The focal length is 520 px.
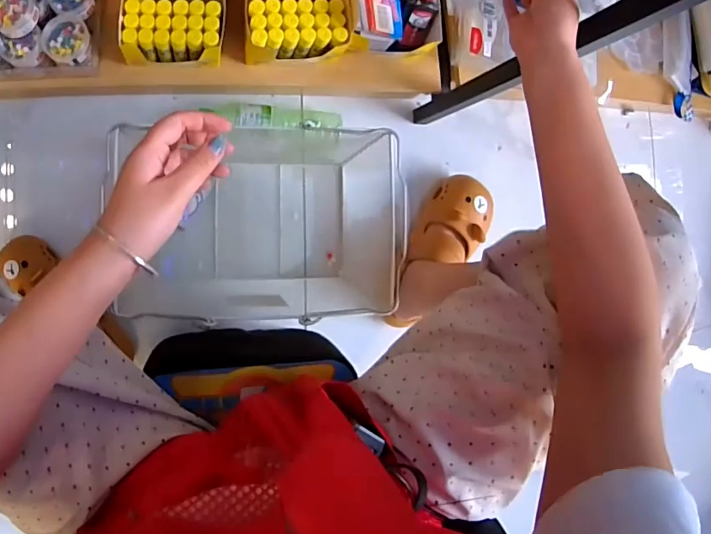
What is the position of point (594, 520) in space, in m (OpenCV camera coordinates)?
(0.137, 0.143, 0.241)

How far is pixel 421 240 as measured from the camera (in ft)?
2.528

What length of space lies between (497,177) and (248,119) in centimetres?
42.7

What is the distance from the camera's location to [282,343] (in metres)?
0.677

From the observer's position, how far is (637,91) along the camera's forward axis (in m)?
0.812

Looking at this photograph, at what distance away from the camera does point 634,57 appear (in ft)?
2.595

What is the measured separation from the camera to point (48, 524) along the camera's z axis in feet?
1.177

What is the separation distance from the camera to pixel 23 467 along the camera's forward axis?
0.337m

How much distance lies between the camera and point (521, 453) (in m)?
0.417

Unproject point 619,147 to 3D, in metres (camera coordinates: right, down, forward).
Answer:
(0.560, -0.216, 0.962)

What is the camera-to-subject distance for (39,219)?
701 mm

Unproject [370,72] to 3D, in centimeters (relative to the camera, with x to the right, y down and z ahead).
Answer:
(2.6, -26.0, 67.0)

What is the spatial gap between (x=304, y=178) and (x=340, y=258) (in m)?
0.133

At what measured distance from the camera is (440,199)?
79.0cm
